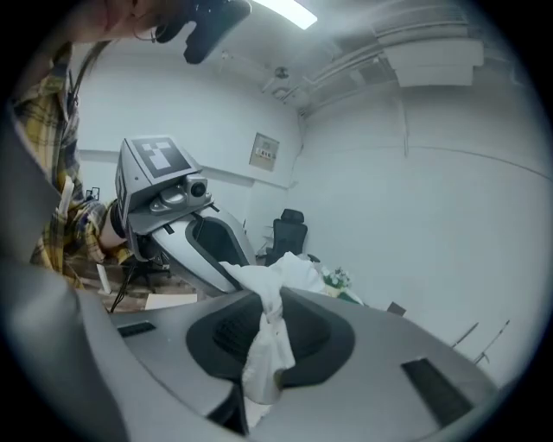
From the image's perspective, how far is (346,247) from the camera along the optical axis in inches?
54.70

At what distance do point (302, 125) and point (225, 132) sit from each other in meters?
1.472

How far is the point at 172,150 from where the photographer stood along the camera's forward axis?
0.391 ft

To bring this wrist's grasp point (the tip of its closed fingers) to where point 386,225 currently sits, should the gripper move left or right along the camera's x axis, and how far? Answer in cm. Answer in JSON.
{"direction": "right", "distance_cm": 110.0}

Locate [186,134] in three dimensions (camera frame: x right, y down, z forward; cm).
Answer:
(-117.6, -112.3, 131.9)

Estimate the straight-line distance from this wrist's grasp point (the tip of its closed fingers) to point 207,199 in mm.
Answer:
121

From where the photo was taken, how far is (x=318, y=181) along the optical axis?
182.3 cm

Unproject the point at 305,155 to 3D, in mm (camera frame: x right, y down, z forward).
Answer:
(502, -1108, 2083)

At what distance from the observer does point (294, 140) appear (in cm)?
214.8

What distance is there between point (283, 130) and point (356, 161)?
1355 mm

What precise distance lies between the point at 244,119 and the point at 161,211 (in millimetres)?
2184

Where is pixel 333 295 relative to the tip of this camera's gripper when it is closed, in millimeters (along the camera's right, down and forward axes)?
(318, 363, 517)

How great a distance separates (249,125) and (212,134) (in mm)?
577

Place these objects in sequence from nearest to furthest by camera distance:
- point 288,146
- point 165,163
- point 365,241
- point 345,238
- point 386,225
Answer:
point 165,163, point 386,225, point 365,241, point 345,238, point 288,146

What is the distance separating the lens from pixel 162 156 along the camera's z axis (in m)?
0.107

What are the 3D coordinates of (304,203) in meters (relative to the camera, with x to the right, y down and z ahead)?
(0.442, -0.261, 1.998)

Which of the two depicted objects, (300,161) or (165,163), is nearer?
(165,163)

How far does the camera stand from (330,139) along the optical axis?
1.680m

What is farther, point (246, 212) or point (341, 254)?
point (246, 212)

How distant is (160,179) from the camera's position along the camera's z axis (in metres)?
0.096

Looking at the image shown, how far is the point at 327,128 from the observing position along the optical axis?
172.9cm

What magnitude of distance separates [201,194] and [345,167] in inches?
70.01

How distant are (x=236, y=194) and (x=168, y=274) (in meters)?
1.450

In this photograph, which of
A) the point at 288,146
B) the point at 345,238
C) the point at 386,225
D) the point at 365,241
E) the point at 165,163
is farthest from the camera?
the point at 288,146

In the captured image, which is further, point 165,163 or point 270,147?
point 270,147

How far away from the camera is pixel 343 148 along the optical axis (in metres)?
1.506

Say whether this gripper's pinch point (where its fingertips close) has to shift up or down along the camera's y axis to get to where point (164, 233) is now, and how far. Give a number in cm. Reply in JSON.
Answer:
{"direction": "up", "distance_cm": 4.1}
